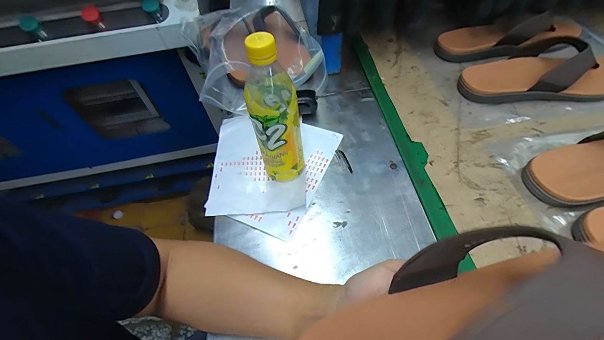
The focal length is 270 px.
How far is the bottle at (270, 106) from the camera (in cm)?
35.4
